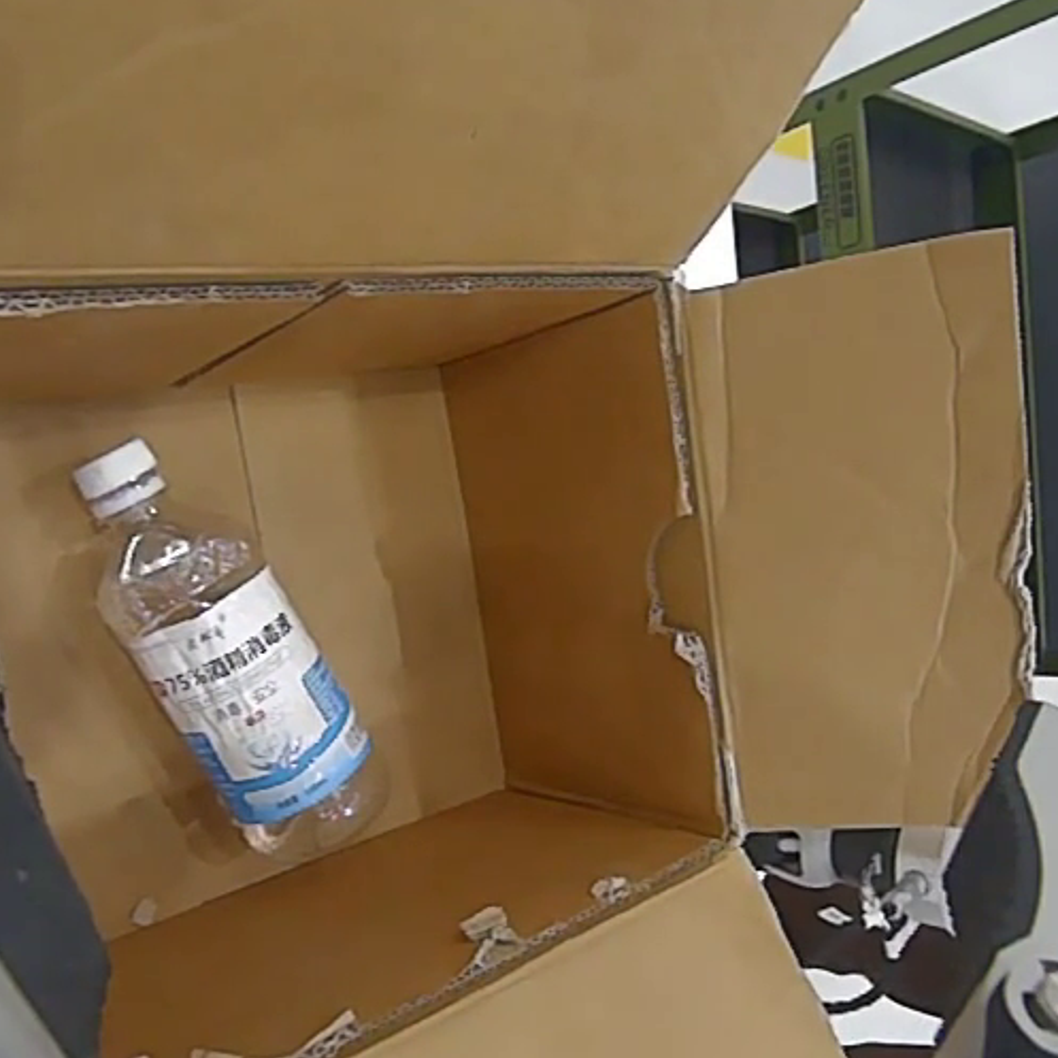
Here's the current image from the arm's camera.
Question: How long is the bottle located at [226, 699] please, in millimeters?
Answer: 142 mm

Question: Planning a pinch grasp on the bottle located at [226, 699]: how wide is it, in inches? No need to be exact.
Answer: 2 in

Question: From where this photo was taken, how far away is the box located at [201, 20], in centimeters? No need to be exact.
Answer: 21 cm

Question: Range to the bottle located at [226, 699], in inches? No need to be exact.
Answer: 13 in

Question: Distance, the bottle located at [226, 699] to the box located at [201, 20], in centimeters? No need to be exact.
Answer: 20 cm

